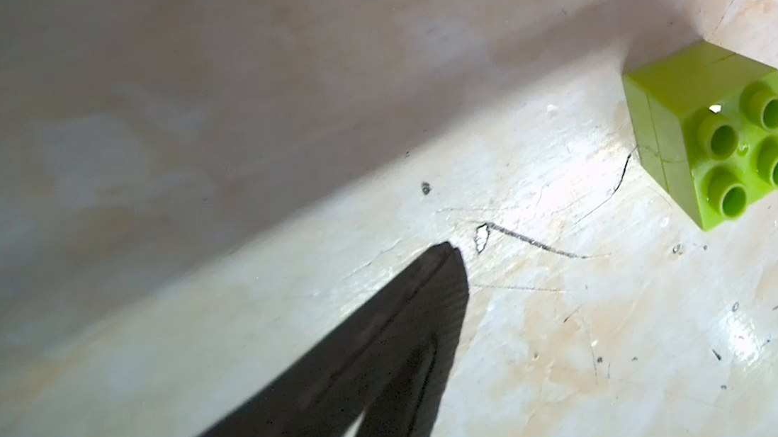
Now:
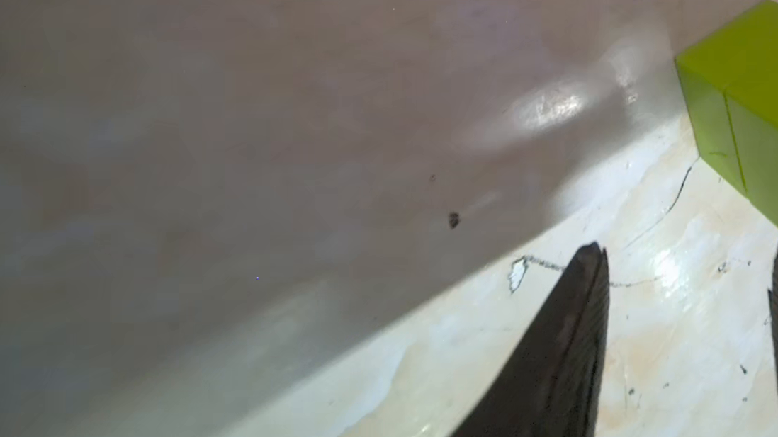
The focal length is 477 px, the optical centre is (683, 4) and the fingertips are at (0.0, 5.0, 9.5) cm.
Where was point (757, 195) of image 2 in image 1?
[670, 180]
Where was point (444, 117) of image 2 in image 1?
[411, 107]
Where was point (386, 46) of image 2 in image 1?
[366, 55]
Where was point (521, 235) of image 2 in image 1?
[482, 205]
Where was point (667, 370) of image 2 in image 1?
[634, 343]
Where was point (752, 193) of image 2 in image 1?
[667, 178]
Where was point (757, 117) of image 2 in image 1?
[663, 107]
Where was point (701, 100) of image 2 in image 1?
[634, 100]
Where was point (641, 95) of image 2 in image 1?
[574, 92]
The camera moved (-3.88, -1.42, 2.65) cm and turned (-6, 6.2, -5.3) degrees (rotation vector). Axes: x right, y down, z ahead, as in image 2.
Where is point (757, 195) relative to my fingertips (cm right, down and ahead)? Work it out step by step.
Same point in image 1: (670, 180)
Lens distortion: small
Without the rotation = (670, 180) rotated by (6, -6.2, 5.3) degrees = (606, 122)
Parallax in x = 606 - 757 = -151 px
Pixels from centre = 606 - 683 = -77 px
Depth = (focal length * move right - pixels from centre * move ahead) / parallax = (477 * (-3.88) - (-77) * 2.65) / (-151) = (-1850.76 - (-204.05)) / (-151) = -1646.71 / (-151) = 10.9 cm
Right of the camera ~ 1.7 cm
Down from the camera ~ 4.1 cm
Offset = (right, down, depth) - fingertips = (1.7, 4.1, 10.9) - (0.0, 5.0, 9.5) = (1.7, -0.9, 1.4) cm
Would the fingertips close on that exact spot? no
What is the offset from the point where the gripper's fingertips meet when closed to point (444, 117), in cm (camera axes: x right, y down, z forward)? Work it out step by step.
Same point in image 1: (411, 107)
Lens distortion: small
Without the rotation = (411, 107) rotated by (6, -6.2, 5.3) degrees = (336, 32)
Parallax in x = 336 - 444 = -108 px
Pixels from centre = 336 - 683 = -347 px
Depth = (focal length * move right - pixels from centre * move ahead) / parallax = (477 * (-3.88) - (-347) * 2.65) / (-108) = (-1850.76 - (-919.55)) / (-108) = -931.21 / (-108) = 8.6 cm
Right of the camera = (x - centre x) * depth / focal length = (444 - 683) * 8.6 / 477 = -4.3 cm
Down from the camera = (y - centre y) * depth / focal length = (117 - 4) * 8.6 / 477 = 2.0 cm
Offset = (right, down, depth) - fingertips = (-4.3, 2.0, 8.6) - (0.0, 5.0, 9.5) = (-4.3, -3.0, -0.9) cm
Would the fingertips close on that exact spot? no
